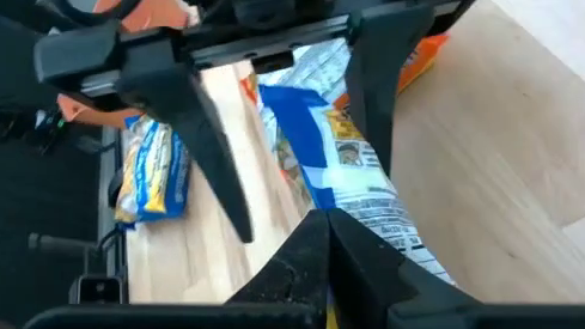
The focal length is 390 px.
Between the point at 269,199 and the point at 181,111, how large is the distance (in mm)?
158

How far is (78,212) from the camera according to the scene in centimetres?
260.1

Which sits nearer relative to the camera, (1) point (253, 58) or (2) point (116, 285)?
(1) point (253, 58)

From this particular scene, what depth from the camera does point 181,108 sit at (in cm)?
15.5

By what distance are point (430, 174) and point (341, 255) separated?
153 mm

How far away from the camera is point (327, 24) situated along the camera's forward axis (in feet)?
0.54

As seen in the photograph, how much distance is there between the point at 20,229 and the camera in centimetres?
231.9

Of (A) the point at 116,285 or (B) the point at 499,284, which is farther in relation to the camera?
(A) the point at 116,285

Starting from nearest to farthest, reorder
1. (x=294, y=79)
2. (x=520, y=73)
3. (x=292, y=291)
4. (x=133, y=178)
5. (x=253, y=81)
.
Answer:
(x=292, y=291)
(x=520, y=73)
(x=294, y=79)
(x=253, y=81)
(x=133, y=178)

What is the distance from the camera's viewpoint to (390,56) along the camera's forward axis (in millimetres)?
154

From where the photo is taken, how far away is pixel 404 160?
23.2cm

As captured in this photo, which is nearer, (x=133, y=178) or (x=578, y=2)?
(x=578, y=2)

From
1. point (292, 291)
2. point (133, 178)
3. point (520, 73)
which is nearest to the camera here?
point (292, 291)

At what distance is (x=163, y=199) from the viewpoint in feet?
1.19

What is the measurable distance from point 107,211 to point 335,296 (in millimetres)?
2882

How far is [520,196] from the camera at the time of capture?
18.6 centimetres

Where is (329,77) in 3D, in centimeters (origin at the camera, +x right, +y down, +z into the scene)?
(2.4, -5.6, 25.0)

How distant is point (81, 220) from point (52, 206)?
0.680ft

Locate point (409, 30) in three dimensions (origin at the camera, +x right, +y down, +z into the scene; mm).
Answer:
(45, -52, 149)

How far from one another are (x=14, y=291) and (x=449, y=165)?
8.723ft

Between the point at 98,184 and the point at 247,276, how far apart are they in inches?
113.10

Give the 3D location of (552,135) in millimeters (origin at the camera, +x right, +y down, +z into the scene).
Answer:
(123, -14, 183)

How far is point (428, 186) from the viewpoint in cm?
21.8
